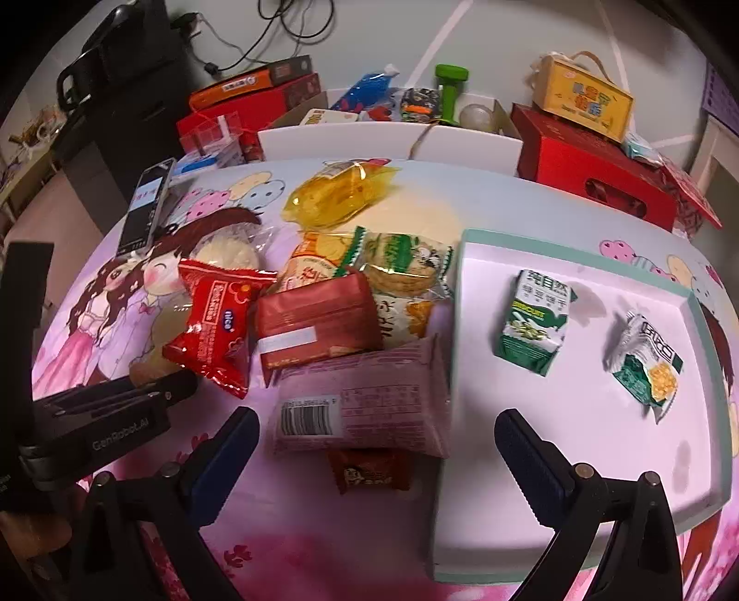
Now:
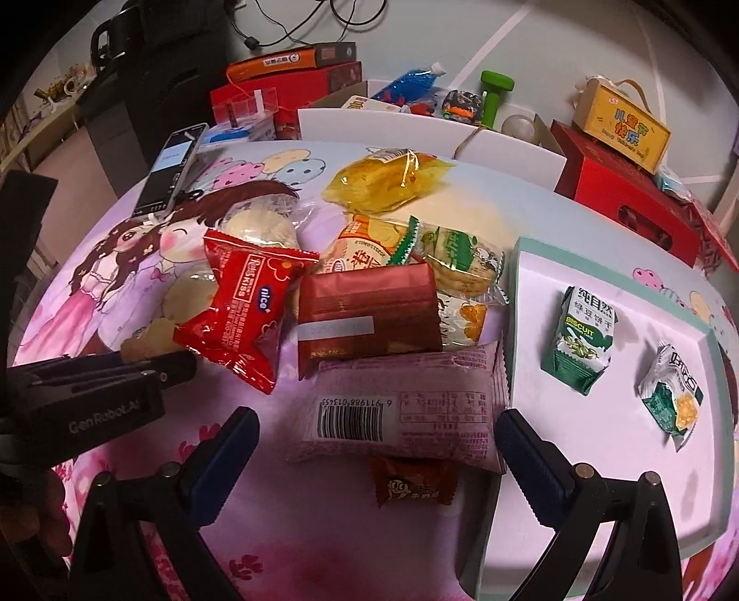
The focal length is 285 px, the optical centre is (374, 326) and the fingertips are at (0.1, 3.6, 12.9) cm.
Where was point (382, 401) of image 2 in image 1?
[328, 400]
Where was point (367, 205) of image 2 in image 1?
[320, 221]
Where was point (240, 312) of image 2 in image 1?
[209, 333]
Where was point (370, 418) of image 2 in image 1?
[320, 415]
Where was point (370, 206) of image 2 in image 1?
[322, 221]
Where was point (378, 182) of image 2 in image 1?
[326, 199]
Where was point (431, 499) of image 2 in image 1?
[385, 484]
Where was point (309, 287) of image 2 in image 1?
[260, 307]
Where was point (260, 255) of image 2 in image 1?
[224, 281]
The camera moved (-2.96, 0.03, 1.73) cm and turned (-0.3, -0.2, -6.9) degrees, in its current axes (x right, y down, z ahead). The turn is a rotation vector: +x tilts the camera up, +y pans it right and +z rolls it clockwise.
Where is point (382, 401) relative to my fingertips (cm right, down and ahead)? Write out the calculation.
Match in image 1: (328, 400)
Lens distortion: small
With the camera's turn undone = (328, 400) rotated by (0.3, 0.2, 6.9) degrees = (321, 392)
Parallax in x = 321 - 382 = -61 px
Pixels from centre = 321 - 374 = -53 px
Depth = (focal length × move right - pixels from centre × move ahead) / parallax = (285 × (-2.96) - (-53) × 1.73) / (-61) = (-843.6 - (-91.69)) / (-61) = -751.91 / (-61) = 12.3 cm
Right of the camera = (x - centre x) × depth / focal length = (382 - 374) × 12.3 / 285 = 0.3 cm
Down from the camera = (y - centre y) × depth / focal length = (401 - 326) × 12.3 / 285 = 3.2 cm
From the fingertips = (right, down, depth) - fingertips = (0.3, 3.2, 12.3) - (0.1, 3.6, 12.9) = (0.2, -0.4, -0.6) cm
Between the fingers? yes
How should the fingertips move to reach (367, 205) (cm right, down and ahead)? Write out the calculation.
Match in image 1: (320, 221)
Lens distortion: too large to triangulate
Depth by eye ≈ 21.7 cm
Right of the camera ≈ -0.5 cm
Down from the camera ≈ -9.8 cm
From the fingertips = (right, down, depth) - fingertips = (-0.5, -9.8, 21.7) - (0.1, 3.6, 12.9) = (-0.6, -13.4, 8.8) cm
Between the fingers? no
